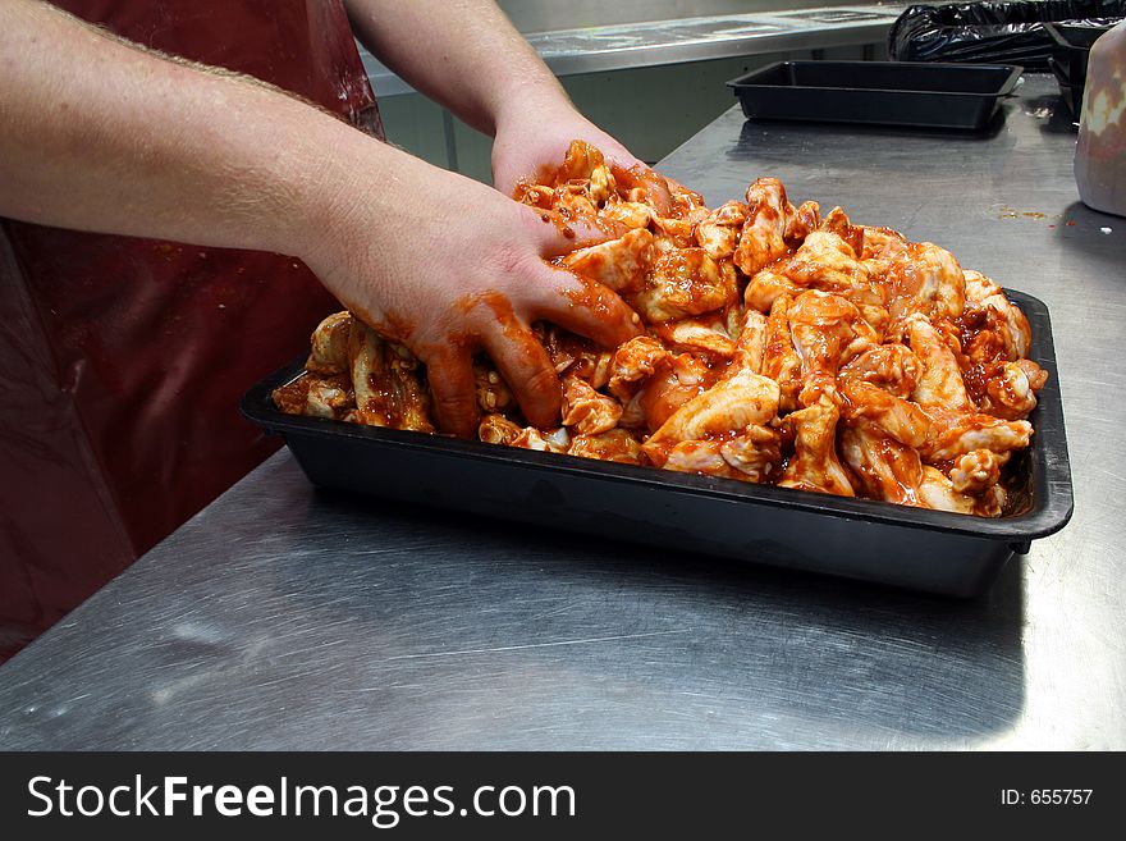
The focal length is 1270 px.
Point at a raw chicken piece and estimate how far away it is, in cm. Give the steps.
Location: (717, 414)
Edge pixels: (642, 448), (777, 384)
Size in the image = sqrt((777 - 642)^2 + (448 - 384)^2) = 149 px
Real size: about 7.9 cm
Depth = focal length * real size / size in the image = 1270 * 7.9 / 149 = 67.3 cm
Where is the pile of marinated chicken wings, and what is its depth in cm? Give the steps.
Location: (741, 352)
Edge pixels: (319, 327), (1042, 371)
Size in the image = sqrt((1042 - 319)^2 + (371 - 327)^2) = 724 px
Real size: about 41.6 cm
Depth = focal length * real size / size in the image = 1270 * 41.6 / 724 = 73.0 cm
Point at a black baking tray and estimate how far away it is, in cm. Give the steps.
Location: (696, 497)
Edge pixels: (242, 407), (1061, 522)
Size in the image = sqrt((1061 - 242)^2 + (522 - 407)^2) = 827 px
Real size: about 42.3 cm
Depth = focal length * real size / size in the image = 1270 * 42.3 / 827 = 65.0 cm
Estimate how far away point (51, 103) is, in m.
0.630
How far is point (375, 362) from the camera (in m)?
0.740
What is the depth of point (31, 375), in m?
0.808
